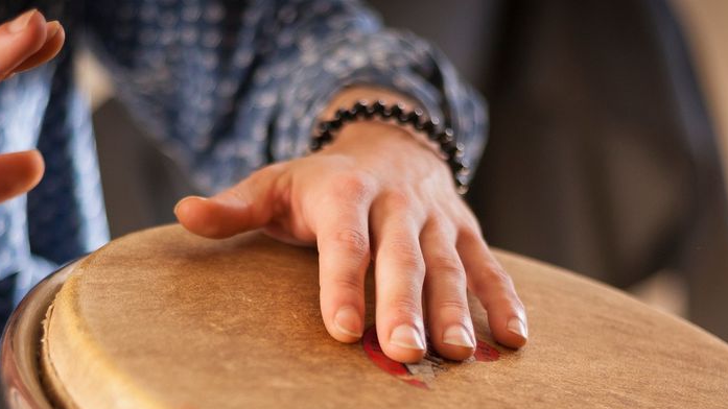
camera depth of the black beaded bracelet at (402, 122) - 68.8 cm
camera depth of the spot at pixel (215, 64) - 83.1 cm
camera depth of the spot at pixel (510, 319) - 53.1 cm
camera depth of the spot at pixel (14, 275) - 72.6 cm
camera depth of the spot at pixel (285, 219) - 59.3 cm
range the black beaded bracelet at (402, 122) to the spot at pixel (285, 219) - 12.1 cm
real distance the spot at pixel (14, 275) to the spot at pixel (215, 64) - 19.2 cm
